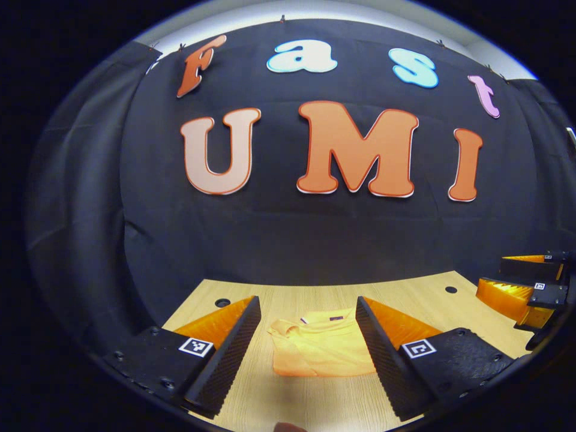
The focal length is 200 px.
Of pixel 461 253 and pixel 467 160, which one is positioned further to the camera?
pixel 461 253

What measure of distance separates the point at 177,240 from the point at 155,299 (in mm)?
329

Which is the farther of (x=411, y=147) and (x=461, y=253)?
(x=461, y=253)

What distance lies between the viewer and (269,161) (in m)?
0.524

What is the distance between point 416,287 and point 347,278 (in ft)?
0.957

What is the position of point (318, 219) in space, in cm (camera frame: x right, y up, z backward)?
(9.5, -1.1, -58.4)

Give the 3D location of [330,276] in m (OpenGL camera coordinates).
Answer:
(0.154, -0.255, -0.668)

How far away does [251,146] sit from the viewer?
507mm

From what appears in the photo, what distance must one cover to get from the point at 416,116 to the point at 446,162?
20.1cm

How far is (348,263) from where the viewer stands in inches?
25.16

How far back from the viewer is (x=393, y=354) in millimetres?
58

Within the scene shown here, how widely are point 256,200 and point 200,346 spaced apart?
528mm

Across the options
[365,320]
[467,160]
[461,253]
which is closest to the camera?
[365,320]

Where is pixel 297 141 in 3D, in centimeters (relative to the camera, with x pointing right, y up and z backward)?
(2.3, 23.2, -48.9)

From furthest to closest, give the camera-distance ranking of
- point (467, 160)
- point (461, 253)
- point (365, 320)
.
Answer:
point (461, 253) → point (467, 160) → point (365, 320)

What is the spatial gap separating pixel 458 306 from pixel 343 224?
0.556m

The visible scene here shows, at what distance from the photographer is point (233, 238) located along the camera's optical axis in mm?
639

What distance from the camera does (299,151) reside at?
0.500 m

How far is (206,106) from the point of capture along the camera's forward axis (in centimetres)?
45.6

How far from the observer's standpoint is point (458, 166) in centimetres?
44.0

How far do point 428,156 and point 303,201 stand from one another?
1.416 ft

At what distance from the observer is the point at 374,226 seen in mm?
574

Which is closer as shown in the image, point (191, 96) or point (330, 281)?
point (191, 96)
